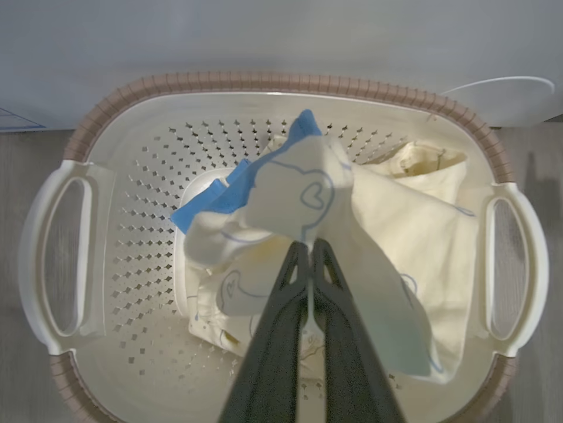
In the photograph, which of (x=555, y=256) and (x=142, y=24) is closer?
(x=142, y=24)

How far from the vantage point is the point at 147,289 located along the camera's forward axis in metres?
0.28

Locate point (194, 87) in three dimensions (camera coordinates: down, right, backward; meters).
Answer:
(-0.088, -0.061, -0.208)

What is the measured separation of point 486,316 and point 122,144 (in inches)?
11.59

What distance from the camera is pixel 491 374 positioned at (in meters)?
0.17

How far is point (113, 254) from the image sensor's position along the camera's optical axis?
24.5cm

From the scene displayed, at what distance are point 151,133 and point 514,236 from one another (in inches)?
16.69

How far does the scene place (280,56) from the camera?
18.3 centimetres

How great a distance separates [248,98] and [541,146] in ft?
1.28

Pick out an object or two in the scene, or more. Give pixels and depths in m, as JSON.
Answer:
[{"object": "basket", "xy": [131, 175], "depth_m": 0.256}]

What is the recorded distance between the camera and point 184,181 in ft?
1.05

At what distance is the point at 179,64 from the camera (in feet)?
0.65

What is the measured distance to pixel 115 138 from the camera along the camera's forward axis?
0.733 ft

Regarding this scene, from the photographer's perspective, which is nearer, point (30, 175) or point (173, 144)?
point (173, 144)

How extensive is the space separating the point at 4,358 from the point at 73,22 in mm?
397

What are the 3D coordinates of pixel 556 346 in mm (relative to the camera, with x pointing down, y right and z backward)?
(174, 350, -321)

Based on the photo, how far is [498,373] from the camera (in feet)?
0.54
